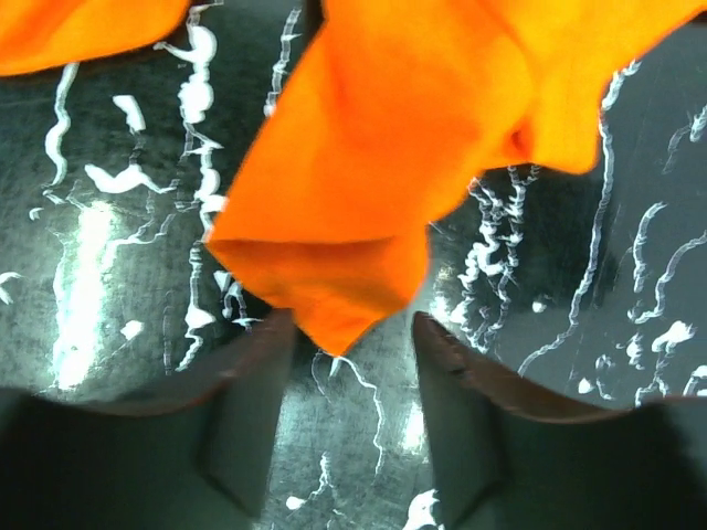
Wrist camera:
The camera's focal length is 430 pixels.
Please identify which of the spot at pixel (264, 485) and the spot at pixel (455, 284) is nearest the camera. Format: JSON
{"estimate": "spot at pixel (264, 485)"}
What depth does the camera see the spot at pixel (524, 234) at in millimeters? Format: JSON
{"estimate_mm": 173}
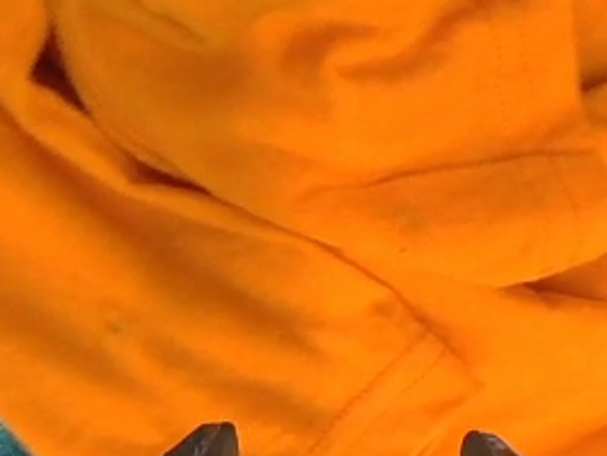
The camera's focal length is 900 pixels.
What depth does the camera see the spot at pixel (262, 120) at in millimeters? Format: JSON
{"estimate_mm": 179}
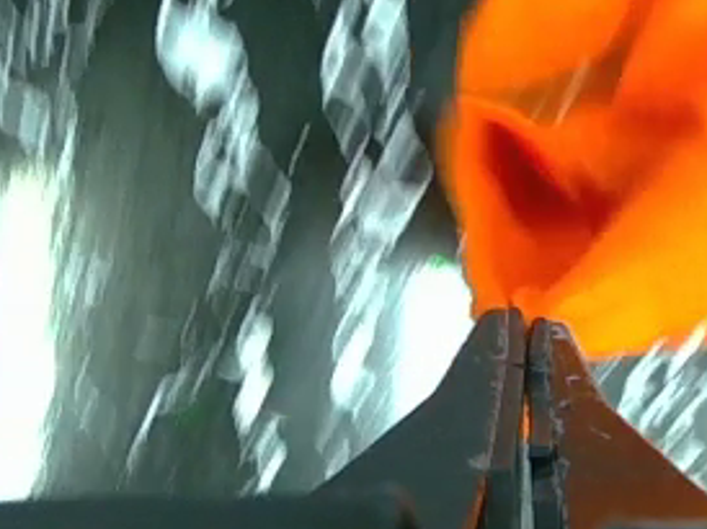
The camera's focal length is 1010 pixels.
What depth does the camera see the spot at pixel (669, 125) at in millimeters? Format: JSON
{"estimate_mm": 287}
